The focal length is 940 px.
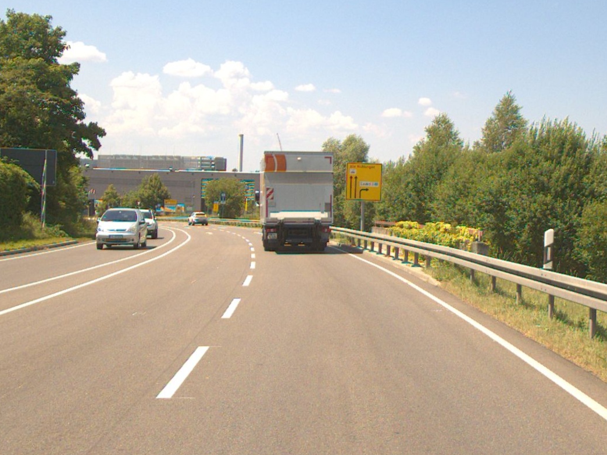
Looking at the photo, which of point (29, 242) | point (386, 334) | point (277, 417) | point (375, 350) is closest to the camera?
point (277, 417)

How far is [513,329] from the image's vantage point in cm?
1222

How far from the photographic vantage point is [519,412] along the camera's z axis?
7061mm

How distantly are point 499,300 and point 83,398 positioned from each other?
9235 mm

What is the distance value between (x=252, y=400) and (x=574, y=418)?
2.58m

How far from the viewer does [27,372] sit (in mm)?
8995

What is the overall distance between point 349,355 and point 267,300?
6.19 metres

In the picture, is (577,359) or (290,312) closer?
(577,359)

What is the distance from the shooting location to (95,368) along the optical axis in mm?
9168

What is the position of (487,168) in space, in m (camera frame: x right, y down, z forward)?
(10.15, -3.11, 51.24)

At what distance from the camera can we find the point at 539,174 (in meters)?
45.7

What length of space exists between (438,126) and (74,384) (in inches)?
2431

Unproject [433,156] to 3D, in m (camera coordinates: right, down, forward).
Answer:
(8.93, -4.62, 63.96)

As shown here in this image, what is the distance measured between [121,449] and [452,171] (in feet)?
178

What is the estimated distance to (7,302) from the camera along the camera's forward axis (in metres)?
15.8

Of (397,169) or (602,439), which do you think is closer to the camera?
(602,439)

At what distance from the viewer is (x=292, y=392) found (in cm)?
795

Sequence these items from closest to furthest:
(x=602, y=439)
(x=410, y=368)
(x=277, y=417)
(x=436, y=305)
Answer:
1. (x=602, y=439)
2. (x=277, y=417)
3. (x=410, y=368)
4. (x=436, y=305)

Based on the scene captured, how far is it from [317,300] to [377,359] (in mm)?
6386

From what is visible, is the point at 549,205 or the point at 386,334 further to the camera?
the point at 549,205

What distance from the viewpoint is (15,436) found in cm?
654

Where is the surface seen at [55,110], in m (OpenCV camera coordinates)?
(-14.44, -6.56, 55.86)

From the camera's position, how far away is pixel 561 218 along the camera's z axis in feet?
146
